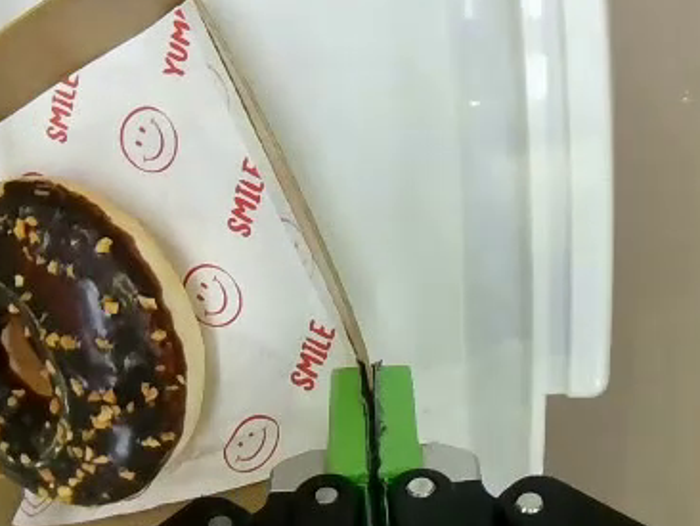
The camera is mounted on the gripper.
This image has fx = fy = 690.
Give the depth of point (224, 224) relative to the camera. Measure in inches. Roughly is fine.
7 inches
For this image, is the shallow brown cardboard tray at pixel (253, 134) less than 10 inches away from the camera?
yes
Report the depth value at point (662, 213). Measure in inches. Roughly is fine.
7 inches
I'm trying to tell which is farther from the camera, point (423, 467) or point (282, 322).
point (282, 322)
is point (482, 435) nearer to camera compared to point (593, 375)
no
